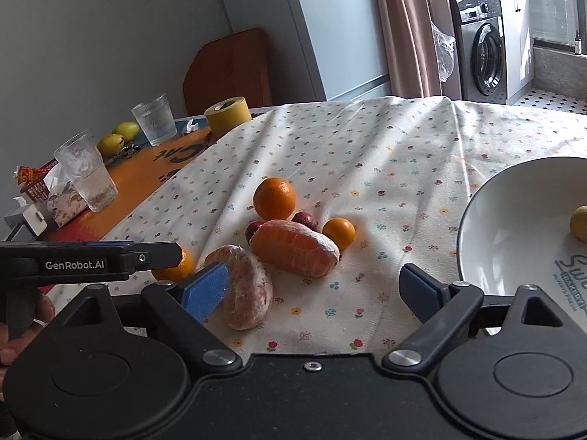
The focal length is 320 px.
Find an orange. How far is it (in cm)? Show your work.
Position in the image: (273, 196)
Edges: (253, 200), (295, 197)
Apparent span = sqrt((295 - 253)^2 + (200 - 197)^2) = 42 px
True span ≈ 4.1 cm
Distance = focal length * true span / apparent span = 320 * 4.1 / 42 = 31.2 cm
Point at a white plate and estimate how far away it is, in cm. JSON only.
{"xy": [514, 239], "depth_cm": 19.4}
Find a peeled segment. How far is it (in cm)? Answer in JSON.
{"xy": [248, 300], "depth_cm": 20.9}
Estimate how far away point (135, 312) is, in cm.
7.6
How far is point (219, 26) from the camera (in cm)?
121.7
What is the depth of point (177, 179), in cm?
42.6
